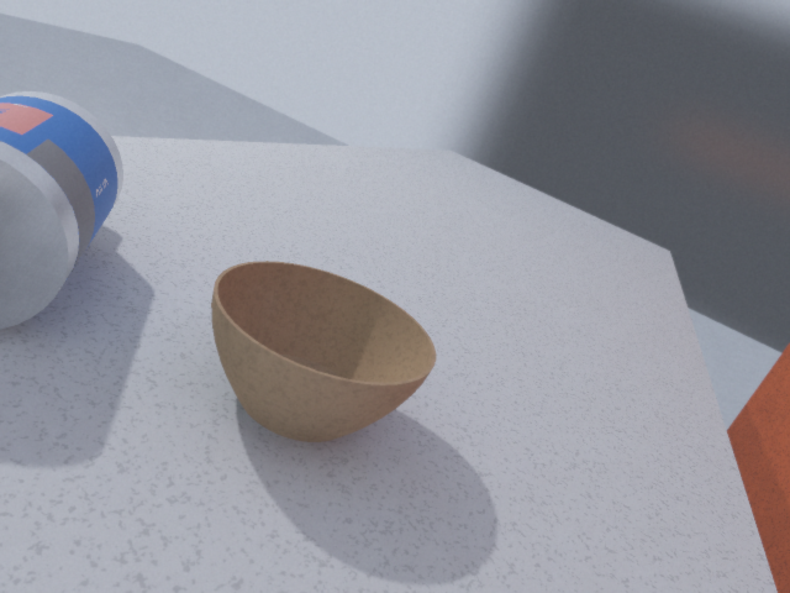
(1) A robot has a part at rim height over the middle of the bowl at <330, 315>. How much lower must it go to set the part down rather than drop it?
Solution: Around 4 centimeters.
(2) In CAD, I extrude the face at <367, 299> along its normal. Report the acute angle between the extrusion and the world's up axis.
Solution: Around 81°.
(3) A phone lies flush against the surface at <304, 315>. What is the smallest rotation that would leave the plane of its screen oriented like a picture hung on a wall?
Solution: Around 26°.
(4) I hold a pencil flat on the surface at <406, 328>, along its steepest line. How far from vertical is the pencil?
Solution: Around 9°.
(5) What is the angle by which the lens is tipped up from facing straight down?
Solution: Around 69°.
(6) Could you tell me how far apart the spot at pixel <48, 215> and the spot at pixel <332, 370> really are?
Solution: Around 13 centimeters.
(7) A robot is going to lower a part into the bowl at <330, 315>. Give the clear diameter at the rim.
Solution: Around 9 centimeters.
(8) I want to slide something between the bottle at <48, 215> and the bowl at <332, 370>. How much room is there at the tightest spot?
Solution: Around 5 centimeters.
